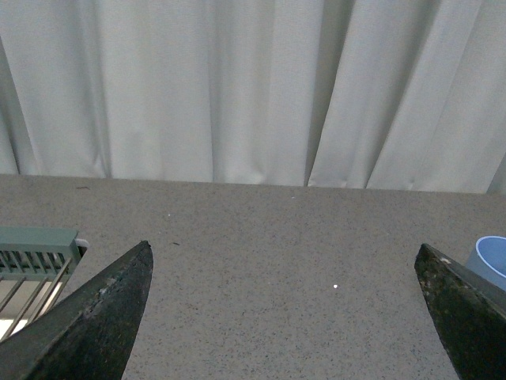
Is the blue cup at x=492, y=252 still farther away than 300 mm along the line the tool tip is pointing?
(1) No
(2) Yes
1
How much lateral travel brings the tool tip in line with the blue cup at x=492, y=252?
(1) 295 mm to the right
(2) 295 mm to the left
1
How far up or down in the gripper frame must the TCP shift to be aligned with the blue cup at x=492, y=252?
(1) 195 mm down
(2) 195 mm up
1
